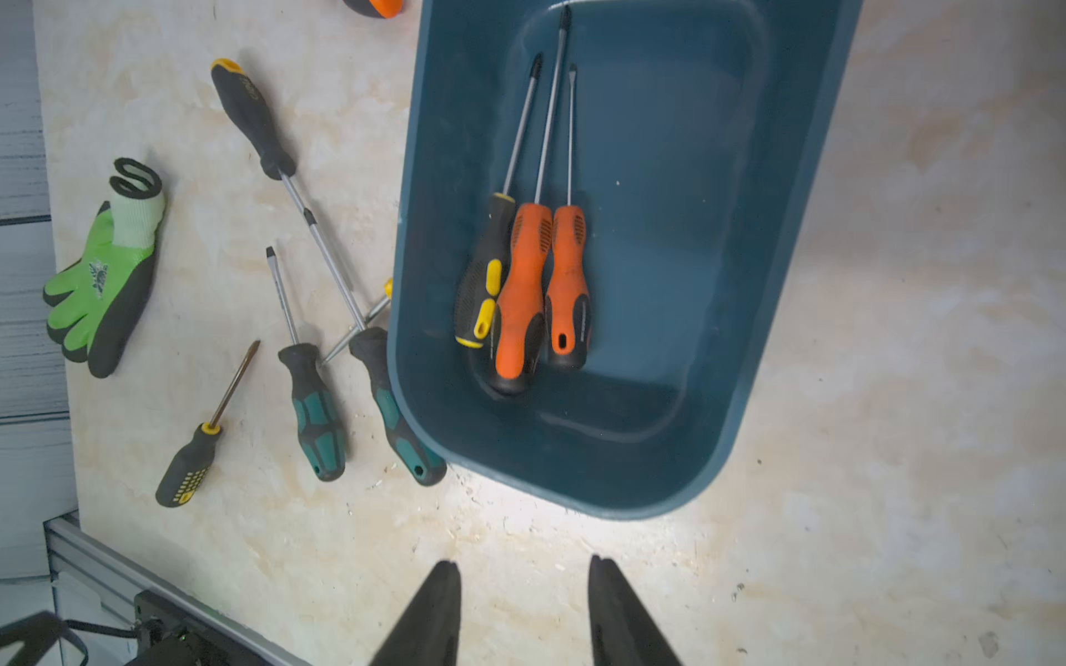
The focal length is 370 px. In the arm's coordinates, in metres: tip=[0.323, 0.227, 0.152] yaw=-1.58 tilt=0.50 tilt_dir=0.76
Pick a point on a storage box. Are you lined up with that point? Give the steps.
Storage box: pixel (664, 260)
Going straight down, the gripper lands at: (610, 421)
Gap right in the picture: about 0.026 m
Gap up in the picture: about 0.085 m
Picture right, in the arm's axes = (cos(yaw), sin(yaw)) = (cos(-1.58), sin(-1.58)) = (-0.009, -1.000)
Picture up, in the arm's axes = (-sin(yaw), cos(yaw)) = (1.000, -0.009)
Move = gap right * picture right + gap up * picture up = 0.026 * (-0.009, -1.000) + 0.085 * (1.000, -0.009) = (0.085, -0.027) m
Goal = tip + move = (0.323, 0.227) + (0.085, -0.027) = (0.408, 0.200) m
Distance to move = sqrt(0.085^2 + (-0.027)^2) = 0.089 m
Lined up (within 0.02 m)? 0.089 >= 0.02, so no
